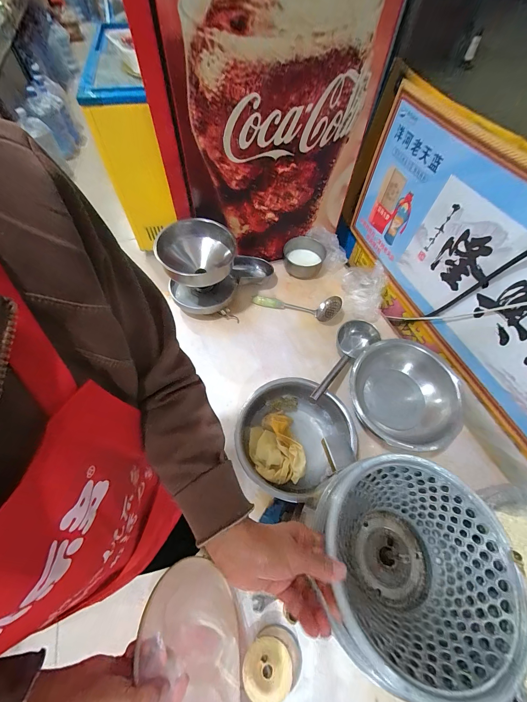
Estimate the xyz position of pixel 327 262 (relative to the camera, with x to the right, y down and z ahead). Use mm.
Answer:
(270, -372, 1165)

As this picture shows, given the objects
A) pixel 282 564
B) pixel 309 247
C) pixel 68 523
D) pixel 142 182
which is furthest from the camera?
pixel 142 182

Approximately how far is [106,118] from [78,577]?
5.740ft

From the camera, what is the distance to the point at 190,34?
2.083ft

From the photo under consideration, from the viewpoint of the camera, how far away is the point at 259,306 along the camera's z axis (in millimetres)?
1079

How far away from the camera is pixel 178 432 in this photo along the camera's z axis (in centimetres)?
31.6

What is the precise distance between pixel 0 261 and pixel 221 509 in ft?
0.909

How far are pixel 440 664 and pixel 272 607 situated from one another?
0.453 m

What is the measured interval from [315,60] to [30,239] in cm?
91.8

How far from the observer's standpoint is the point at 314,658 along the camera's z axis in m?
0.586

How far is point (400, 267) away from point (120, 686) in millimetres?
1153

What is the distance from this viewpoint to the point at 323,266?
3.837 ft

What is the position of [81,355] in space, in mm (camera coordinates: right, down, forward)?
(-138, 4, 211)

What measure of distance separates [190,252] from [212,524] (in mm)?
881

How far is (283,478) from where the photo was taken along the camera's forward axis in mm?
737

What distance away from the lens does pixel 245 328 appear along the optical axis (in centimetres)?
103.1

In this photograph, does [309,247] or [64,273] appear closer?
[64,273]

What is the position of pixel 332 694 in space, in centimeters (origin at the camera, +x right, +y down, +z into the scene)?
(13.9, 69.7, 56.4)

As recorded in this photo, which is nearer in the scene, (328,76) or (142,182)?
(328,76)

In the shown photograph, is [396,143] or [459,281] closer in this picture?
[459,281]

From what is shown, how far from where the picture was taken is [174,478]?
1.008ft

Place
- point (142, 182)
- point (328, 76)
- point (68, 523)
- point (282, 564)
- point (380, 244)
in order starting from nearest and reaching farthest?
point (68, 523), point (282, 564), point (328, 76), point (380, 244), point (142, 182)

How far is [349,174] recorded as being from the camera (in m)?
0.997
